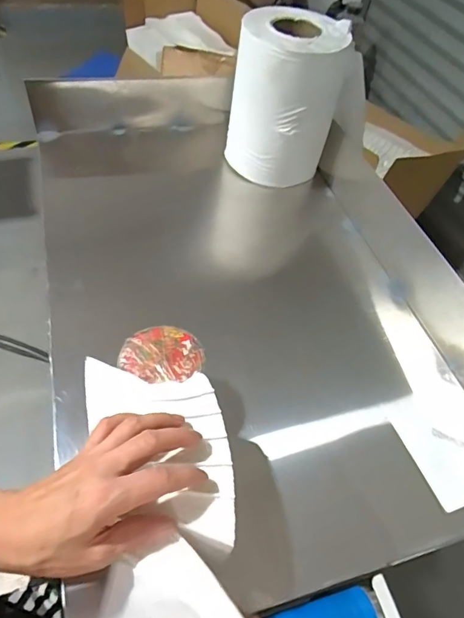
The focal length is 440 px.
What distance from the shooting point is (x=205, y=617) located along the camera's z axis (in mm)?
301

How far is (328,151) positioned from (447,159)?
729mm

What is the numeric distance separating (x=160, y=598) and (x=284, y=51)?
0.659m

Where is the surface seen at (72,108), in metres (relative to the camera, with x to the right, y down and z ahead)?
(-0.281, -0.354, 0.765)

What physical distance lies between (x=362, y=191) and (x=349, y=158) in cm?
6.3

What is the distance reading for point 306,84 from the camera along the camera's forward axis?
0.652 meters

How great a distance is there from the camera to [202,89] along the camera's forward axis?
2.741 feet

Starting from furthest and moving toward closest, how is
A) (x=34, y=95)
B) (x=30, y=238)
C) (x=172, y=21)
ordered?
(x=172, y=21) → (x=30, y=238) → (x=34, y=95)

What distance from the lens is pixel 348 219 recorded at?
0.779 m

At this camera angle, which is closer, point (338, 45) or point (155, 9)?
point (338, 45)

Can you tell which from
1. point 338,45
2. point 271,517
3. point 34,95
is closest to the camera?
point 271,517

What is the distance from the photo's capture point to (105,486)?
29.0 cm

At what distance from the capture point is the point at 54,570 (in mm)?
283

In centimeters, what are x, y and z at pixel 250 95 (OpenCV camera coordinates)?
(3.1, -35.0, 71.5)

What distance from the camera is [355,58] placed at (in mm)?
679

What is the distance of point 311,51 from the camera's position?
0.638 metres

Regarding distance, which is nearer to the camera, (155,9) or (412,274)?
(412,274)

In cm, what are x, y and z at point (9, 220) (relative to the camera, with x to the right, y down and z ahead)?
(-101.6, -40.6, 198.1)

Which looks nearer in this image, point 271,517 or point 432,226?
point 271,517

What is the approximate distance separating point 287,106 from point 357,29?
1805 millimetres

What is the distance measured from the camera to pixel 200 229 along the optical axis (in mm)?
1262

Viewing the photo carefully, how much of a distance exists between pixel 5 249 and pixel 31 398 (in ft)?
2.680

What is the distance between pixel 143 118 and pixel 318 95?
1.135ft
